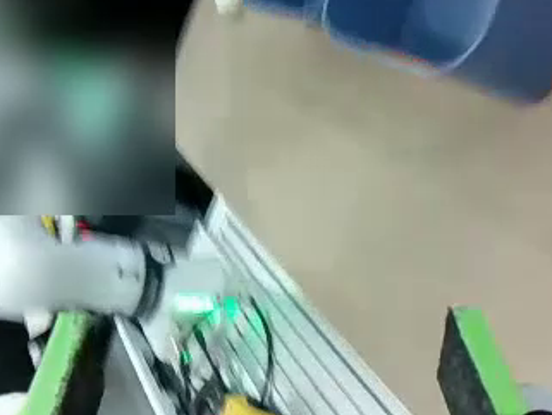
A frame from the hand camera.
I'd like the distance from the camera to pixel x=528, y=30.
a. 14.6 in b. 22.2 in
a
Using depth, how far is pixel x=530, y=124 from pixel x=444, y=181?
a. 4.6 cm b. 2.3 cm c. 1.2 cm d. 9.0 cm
d
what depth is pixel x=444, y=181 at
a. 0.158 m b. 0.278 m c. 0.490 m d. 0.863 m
c
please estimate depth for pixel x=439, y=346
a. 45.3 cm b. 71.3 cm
a
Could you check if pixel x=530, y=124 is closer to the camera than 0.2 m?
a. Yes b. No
b
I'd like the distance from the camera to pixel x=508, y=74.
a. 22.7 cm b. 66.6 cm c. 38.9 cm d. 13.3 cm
c
